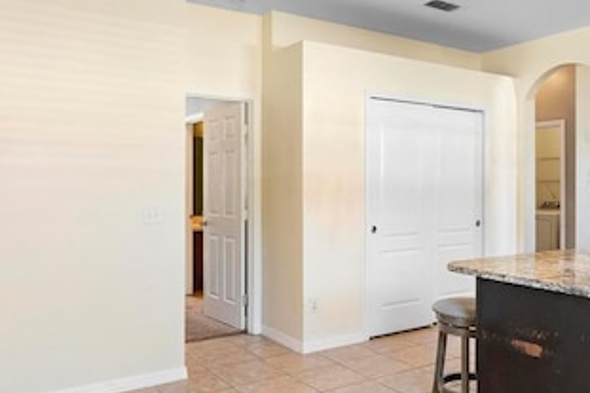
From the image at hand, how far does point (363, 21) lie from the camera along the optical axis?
203 inches

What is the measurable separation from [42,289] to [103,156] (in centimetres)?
87

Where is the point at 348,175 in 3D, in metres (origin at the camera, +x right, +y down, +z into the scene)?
(0.46, -0.18, 4.75)

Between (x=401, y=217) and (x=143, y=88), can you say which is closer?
(x=143, y=88)

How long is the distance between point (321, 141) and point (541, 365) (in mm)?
2664

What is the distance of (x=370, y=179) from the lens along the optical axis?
4.87 metres

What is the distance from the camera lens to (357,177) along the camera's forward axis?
189 inches

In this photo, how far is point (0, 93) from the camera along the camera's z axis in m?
3.44

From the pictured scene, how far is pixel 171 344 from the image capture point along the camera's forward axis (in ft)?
13.0

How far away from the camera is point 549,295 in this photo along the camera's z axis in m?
2.32

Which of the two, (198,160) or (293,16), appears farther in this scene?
(198,160)

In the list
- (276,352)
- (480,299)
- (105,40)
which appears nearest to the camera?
(480,299)

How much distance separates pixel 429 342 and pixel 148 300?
232 centimetres

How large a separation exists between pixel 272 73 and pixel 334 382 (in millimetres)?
2575

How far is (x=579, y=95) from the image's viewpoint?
6842 mm

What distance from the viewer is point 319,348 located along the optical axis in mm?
4594

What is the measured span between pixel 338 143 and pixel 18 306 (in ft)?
8.32

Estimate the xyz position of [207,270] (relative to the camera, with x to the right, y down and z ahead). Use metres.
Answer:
(-0.85, 0.73, 5.83)

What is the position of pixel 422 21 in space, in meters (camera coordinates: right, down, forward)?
(1.17, -1.59, 5.09)

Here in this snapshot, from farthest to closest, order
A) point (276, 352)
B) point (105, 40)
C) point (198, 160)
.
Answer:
point (198, 160) → point (276, 352) → point (105, 40)

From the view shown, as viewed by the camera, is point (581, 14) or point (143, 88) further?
point (581, 14)

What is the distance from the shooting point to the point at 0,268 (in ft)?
11.4

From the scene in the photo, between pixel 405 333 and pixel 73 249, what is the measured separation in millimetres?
2889
